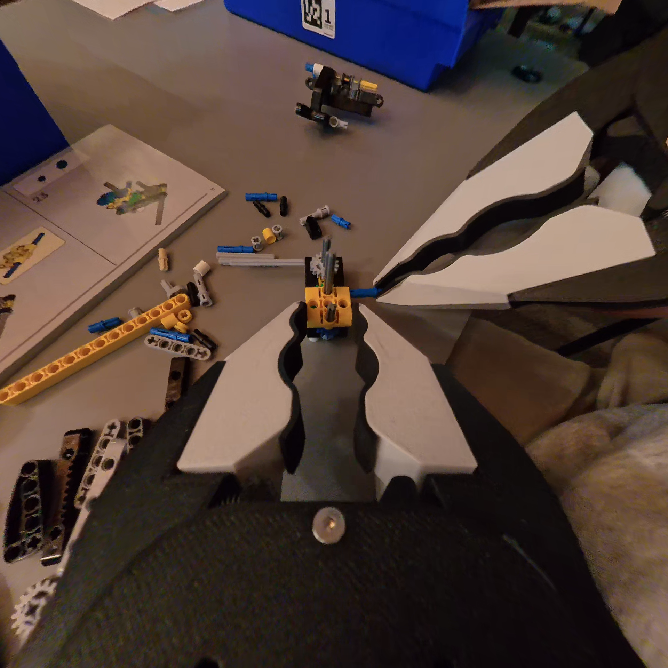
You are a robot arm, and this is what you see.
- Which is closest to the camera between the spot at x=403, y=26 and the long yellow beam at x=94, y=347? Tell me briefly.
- Should be the long yellow beam at x=94, y=347.
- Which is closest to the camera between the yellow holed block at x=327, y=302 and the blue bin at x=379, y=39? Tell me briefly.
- Should be the yellow holed block.
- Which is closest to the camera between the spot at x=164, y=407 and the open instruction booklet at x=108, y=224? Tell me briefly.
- Should be the spot at x=164, y=407.
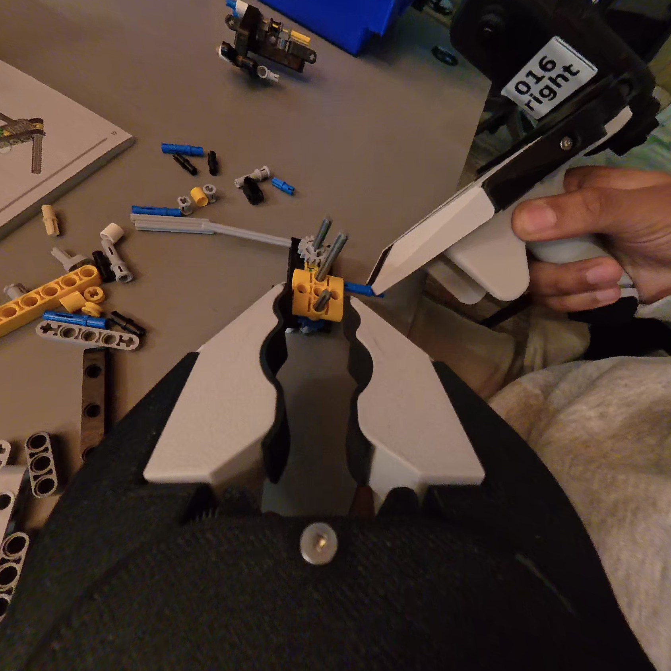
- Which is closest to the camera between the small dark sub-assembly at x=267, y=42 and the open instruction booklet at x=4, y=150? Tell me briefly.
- Should be the open instruction booklet.
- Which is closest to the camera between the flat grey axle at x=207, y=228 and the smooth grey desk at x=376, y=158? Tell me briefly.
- Should be the flat grey axle.
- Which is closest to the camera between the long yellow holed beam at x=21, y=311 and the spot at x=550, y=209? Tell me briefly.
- Should be the long yellow holed beam at x=21, y=311.
